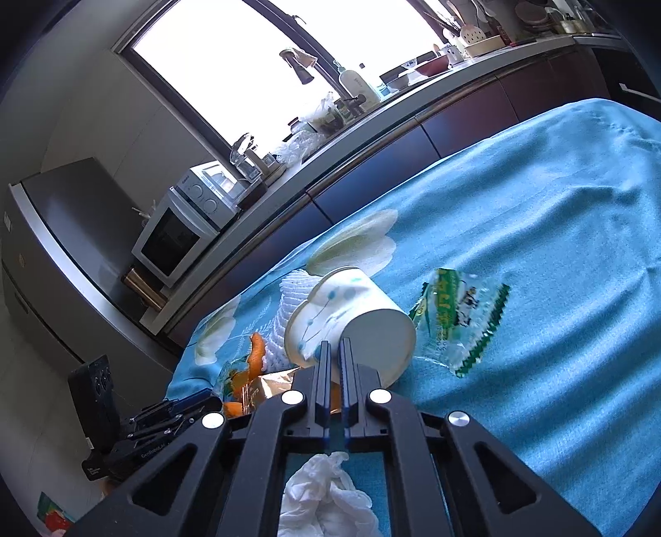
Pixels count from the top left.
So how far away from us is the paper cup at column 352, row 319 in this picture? 0.122 m
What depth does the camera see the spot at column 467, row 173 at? 0.222 m
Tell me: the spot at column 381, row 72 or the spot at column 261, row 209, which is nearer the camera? the spot at column 261, row 209
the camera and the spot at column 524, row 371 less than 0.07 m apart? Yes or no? no
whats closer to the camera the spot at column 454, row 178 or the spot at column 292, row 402 the spot at column 292, row 402
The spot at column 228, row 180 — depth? 0.905 m
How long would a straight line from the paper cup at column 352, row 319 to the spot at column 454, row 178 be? 0.210 m
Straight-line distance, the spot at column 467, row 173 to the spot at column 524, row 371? 0.211 m
